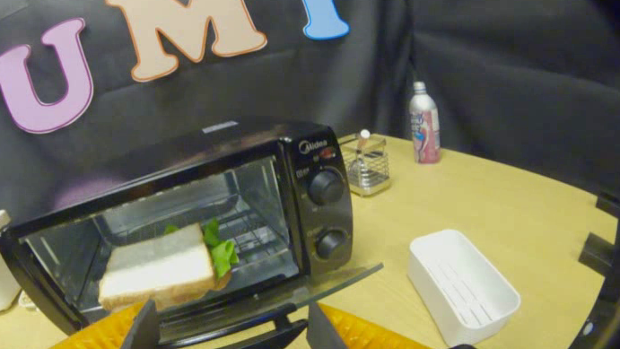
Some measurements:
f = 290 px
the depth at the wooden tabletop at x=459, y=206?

17.8 inches.

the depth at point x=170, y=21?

22.7 inches.

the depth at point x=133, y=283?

7.9 inches.

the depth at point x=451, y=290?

10.0 inches.

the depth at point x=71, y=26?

17.8 inches.

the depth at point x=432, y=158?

25.1 inches.

